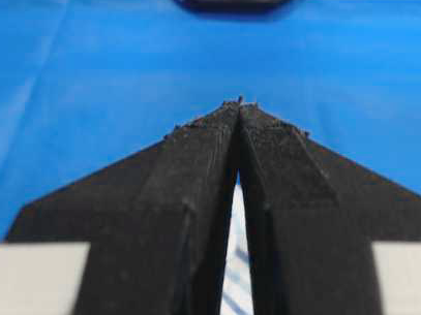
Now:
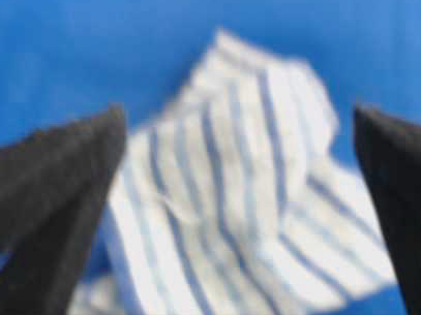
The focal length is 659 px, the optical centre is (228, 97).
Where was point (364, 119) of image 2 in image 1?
on the gripper
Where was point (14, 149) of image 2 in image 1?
on the gripper
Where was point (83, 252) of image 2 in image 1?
on the gripper
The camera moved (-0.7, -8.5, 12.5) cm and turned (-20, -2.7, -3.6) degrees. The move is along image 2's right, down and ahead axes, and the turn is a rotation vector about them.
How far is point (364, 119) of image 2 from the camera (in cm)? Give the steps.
Same point in image 1: it moves with the camera, so can't triangulate
Depth by eye ≈ 15.2 cm
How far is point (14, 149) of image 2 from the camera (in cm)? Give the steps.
Same point in image 1: it moves with the camera, so can't triangulate
Depth by eye ≈ 12.5 cm
